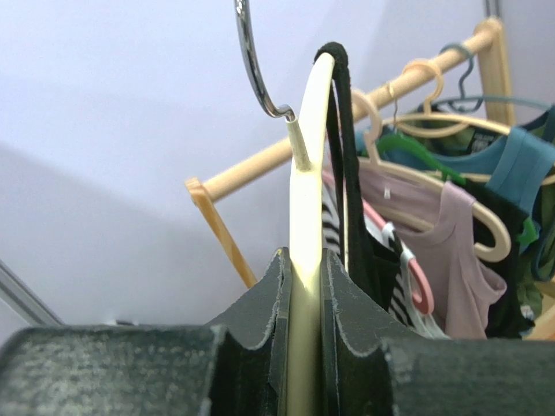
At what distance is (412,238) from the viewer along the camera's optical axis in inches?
22.59

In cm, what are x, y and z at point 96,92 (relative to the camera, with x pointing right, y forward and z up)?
(-30.8, 66.9, 19.7)

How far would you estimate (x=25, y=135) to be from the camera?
65.3 cm

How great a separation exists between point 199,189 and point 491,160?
43.4 centimetres

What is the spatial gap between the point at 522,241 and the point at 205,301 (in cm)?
65.6

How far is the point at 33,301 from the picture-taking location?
2.398ft

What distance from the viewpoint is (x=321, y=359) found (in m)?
0.108

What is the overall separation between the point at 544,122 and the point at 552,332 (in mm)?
441

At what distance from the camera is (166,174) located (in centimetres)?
75.5

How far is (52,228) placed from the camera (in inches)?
28.02

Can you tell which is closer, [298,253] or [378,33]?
[298,253]

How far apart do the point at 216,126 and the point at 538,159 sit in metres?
0.560

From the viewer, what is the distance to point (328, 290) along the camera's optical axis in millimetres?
100

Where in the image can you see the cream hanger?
[310,164]

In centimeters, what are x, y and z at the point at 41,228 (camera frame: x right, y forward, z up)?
(-42.1, 70.6, -3.7)

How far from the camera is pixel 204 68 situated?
71.8 cm

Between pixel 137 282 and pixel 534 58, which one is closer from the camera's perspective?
pixel 137 282

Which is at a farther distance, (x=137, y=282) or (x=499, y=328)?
(x=137, y=282)
